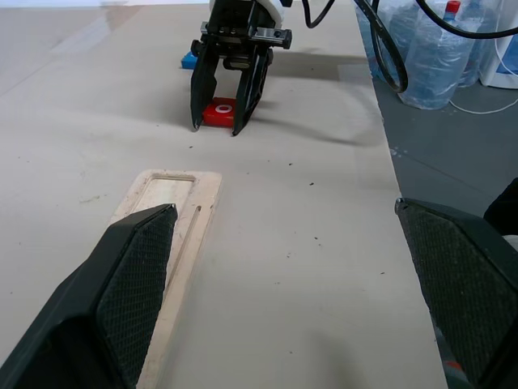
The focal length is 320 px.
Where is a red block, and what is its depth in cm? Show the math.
Location: (218, 115)
Endpoints: (205, 110), (233, 113)
Size in pixels = √((233 - 205)² + (113 - 110)²) = 28 px
Physical size ≈ 2.5 cm
Distance from the camera = focal length · physical size / size in pixels = 320 · 2.5 / 28 = 28.6 cm
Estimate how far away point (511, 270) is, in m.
0.061
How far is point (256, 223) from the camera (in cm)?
19.8
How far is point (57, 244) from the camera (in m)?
0.189
